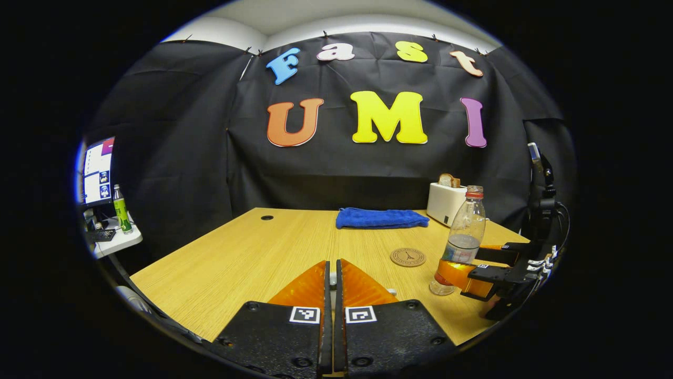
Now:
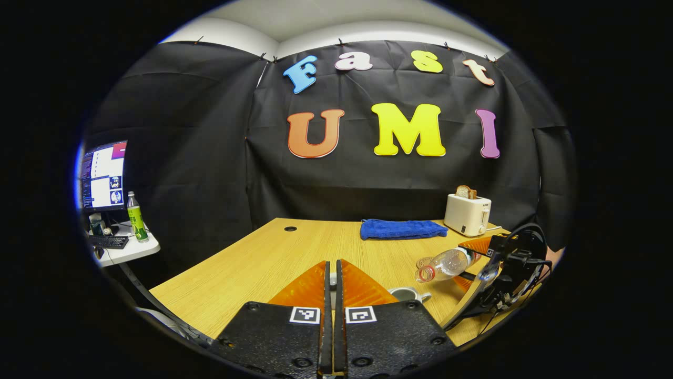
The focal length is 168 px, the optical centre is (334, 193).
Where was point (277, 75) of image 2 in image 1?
[260, 68]
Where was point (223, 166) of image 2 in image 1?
[204, 157]
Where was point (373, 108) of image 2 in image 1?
[352, 96]
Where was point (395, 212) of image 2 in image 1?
[374, 201]
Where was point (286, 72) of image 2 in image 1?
[269, 65]
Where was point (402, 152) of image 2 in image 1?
[381, 139]
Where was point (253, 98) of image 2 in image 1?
[236, 90]
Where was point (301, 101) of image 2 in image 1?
[281, 91]
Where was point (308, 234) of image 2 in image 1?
[283, 223]
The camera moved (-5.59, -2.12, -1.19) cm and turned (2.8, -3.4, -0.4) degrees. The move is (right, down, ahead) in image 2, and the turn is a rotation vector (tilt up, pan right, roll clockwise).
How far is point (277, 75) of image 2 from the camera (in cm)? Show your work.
Match in image 1: (260, 68)
Lens distortion: too large to triangulate
Depth by eye ≈ 80.5 cm
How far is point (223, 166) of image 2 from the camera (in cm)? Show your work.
Match in image 1: (204, 157)
Lens distortion: too large to triangulate
Depth by eye ≈ 69.3 cm
